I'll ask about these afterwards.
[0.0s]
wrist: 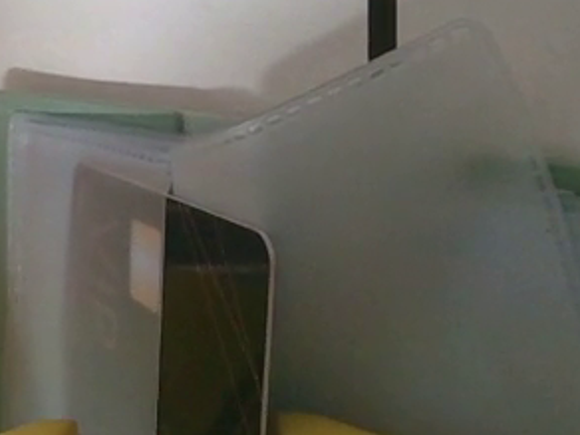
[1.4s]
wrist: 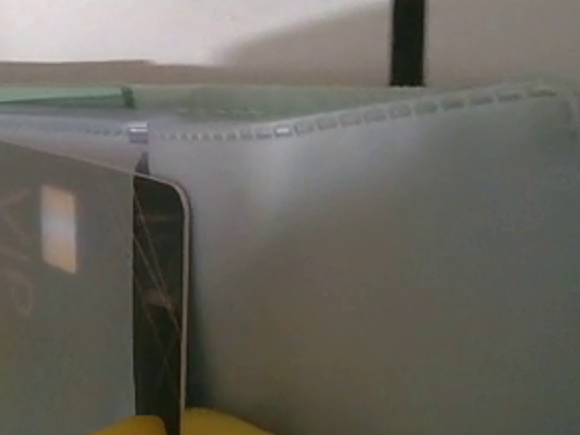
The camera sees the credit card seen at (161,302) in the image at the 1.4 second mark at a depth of 10.6 cm.
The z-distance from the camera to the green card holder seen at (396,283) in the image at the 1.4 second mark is 8.6 cm.
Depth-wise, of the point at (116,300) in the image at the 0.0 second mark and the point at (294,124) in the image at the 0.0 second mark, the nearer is the point at (294,124) in the image at the 0.0 second mark.
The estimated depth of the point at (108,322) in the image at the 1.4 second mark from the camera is 11.2 cm.
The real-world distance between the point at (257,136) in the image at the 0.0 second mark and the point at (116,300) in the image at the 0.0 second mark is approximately 4.1 cm.
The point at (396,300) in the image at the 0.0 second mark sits 9.1 cm from the camera.
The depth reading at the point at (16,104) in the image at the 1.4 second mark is 11.6 cm.
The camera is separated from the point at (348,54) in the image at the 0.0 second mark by 9.7 cm.
